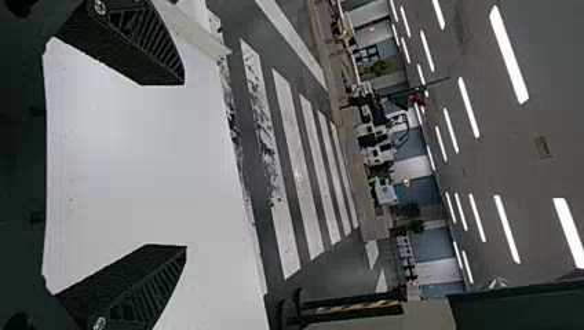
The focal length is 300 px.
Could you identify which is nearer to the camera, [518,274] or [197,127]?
[197,127]

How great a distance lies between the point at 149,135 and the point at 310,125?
13.694ft

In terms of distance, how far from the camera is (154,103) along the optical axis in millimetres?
510

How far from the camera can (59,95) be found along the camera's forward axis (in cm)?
36.0

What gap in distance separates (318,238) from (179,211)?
3.236 m

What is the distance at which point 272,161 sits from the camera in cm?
285.1

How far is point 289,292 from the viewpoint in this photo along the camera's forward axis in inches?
99.42

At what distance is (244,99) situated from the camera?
2617 mm

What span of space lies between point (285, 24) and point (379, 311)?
4217 millimetres

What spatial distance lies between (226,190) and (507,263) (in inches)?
280.06

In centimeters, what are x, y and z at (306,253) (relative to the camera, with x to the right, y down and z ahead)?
(10.1, 94.0, 311.5)

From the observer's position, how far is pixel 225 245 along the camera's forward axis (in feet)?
1.935

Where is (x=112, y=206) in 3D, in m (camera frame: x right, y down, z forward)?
(-0.241, 0.057, 0.389)

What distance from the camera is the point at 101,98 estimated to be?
0.413 meters

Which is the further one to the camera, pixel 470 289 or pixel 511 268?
pixel 470 289

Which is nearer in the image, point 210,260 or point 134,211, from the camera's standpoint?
point 134,211

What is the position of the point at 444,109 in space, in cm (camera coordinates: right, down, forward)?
(408.6, -151.2, 825.3)

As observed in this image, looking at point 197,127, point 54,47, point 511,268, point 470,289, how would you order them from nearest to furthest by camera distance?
point 54,47 → point 197,127 → point 511,268 → point 470,289

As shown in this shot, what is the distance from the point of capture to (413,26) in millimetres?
9364

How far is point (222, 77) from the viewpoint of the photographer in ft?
7.719

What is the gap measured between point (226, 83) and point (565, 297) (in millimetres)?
2358

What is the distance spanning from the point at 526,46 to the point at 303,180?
2.868 meters

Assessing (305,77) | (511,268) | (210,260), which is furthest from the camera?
(511,268)
